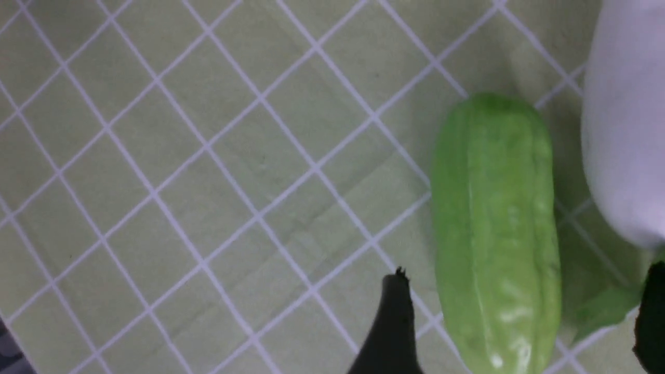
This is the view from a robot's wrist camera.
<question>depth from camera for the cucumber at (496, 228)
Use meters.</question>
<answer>0.181 m.</answer>
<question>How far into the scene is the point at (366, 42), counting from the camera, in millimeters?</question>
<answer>243 mm.</answer>
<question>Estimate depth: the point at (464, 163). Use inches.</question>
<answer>I'd say 7.5 in.</answer>
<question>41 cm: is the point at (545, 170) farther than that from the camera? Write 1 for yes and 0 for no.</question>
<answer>0</answer>
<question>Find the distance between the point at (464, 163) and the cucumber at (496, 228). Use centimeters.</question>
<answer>I'd say 2.9 cm.</answer>
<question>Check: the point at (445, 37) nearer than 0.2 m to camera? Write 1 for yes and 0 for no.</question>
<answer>0</answer>
